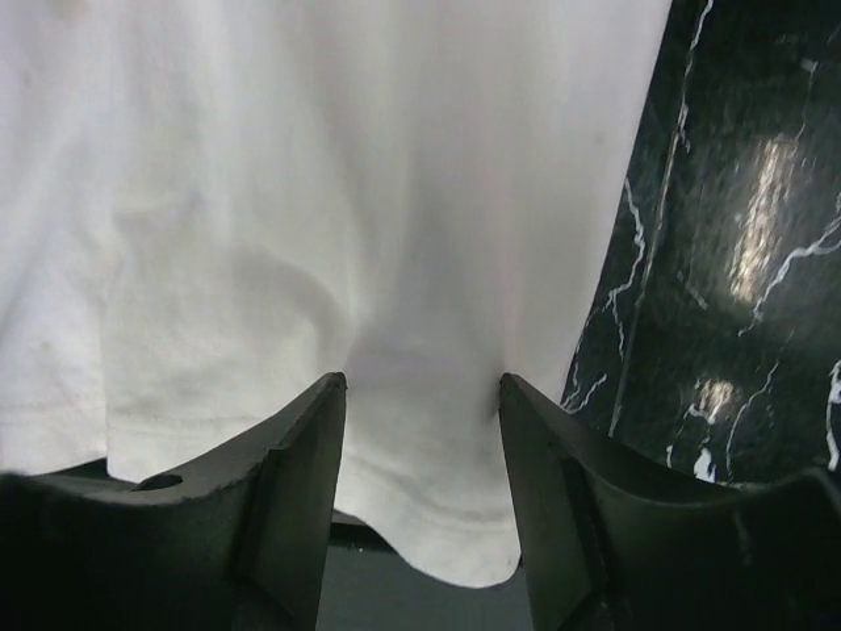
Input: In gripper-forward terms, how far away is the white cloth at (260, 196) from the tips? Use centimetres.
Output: 4.2 cm.
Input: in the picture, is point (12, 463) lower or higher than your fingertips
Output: Lower.
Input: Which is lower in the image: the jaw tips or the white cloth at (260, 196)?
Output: The jaw tips.
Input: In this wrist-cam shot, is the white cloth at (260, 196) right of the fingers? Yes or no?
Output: No.
